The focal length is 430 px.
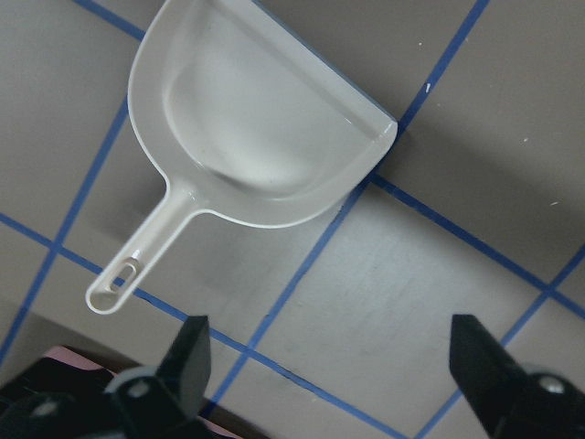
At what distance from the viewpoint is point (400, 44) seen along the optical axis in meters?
0.394

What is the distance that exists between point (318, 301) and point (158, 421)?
0.385 metres

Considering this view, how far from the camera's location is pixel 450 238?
0.442 metres

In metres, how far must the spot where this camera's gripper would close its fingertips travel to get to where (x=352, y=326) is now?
0.325

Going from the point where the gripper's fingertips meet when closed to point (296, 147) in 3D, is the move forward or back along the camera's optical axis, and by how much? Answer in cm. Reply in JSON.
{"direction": "forward", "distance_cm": 25.7}

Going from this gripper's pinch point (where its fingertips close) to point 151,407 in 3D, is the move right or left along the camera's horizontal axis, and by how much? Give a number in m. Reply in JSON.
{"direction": "left", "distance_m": 0.043}

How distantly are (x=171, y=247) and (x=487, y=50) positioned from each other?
0.365m

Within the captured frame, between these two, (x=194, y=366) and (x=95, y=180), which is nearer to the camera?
(x=194, y=366)

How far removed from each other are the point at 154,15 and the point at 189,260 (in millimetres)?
240

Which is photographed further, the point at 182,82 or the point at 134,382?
the point at 182,82

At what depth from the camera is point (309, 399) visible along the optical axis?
49.6 cm

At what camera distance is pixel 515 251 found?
0.445 m

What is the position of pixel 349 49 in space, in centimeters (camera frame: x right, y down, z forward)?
(4.6, -15.7, 39.6)

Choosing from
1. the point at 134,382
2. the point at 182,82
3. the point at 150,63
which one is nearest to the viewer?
the point at 134,382

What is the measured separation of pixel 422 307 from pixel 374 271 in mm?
69

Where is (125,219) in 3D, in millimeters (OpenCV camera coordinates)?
(-181, 1, 444)

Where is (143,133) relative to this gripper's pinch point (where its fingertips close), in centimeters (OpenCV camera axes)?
(-14.9, -11.4, 21.7)

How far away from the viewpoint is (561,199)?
429 mm

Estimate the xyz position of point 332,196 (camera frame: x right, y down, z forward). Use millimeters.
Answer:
(32, -22, 422)

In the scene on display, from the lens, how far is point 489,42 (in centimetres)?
39.2

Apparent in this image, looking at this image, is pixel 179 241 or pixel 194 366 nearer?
pixel 194 366

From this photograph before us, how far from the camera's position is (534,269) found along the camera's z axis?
44.9 cm

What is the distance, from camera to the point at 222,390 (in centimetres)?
49.5

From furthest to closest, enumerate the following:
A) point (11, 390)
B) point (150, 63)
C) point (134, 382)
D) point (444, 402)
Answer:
point (444, 402), point (11, 390), point (150, 63), point (134, 382)

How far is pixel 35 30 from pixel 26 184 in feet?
0.492

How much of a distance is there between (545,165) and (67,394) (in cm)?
44.8

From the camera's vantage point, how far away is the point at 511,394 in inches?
3.98
